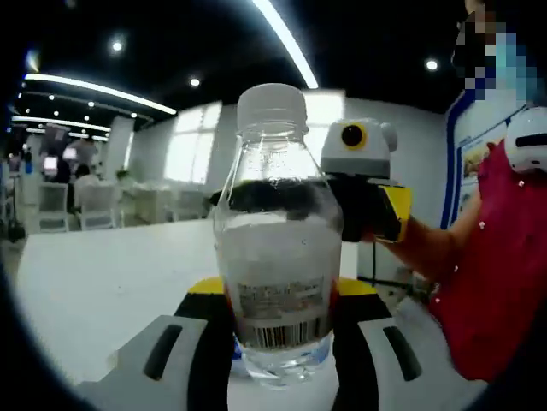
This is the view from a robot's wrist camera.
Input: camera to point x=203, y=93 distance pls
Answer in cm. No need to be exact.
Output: About 328 centimetres.
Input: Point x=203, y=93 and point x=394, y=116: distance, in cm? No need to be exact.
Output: About 375 centimetres.
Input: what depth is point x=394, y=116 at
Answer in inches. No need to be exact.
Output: About 79 inches.
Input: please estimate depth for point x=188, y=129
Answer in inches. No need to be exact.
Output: About 142 inches.
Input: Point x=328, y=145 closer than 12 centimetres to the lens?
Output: No.
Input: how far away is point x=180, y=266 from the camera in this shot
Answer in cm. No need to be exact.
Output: About 59 centimetres.
